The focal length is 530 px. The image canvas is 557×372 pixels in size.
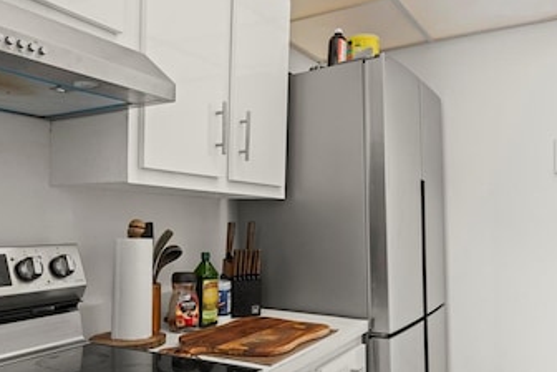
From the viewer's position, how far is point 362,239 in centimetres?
198

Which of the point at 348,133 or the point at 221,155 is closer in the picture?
the point at 221,155

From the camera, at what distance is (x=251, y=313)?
6.60 ft

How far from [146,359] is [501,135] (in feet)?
6.97

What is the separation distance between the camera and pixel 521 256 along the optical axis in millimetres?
2614

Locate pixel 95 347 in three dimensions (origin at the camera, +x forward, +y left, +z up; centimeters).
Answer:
(141, 51, -45)

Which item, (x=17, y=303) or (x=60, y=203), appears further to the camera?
(x=60, y=203)

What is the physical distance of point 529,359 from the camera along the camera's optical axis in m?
2.55

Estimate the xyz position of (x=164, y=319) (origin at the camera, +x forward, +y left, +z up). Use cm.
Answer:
(182, 40, -48)

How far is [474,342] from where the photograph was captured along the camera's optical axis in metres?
2.66

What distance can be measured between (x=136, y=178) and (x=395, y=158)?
106 centimetres

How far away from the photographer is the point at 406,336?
207cm

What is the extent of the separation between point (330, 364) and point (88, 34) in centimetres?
117

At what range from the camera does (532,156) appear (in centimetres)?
263

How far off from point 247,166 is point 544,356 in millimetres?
1766

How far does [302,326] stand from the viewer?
1756mm

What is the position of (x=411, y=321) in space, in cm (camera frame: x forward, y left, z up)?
(213, -54, -55)

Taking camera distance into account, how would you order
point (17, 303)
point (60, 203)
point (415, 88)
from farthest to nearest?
point (415, 88)
point (60, 203)
point (17, 303)

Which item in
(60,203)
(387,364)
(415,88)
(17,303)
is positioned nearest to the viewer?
(17,303)

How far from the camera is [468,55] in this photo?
2.82 m

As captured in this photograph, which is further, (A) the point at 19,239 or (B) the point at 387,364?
(B) the point at 387,364

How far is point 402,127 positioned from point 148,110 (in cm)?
111

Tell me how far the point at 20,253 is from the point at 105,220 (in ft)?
1.21
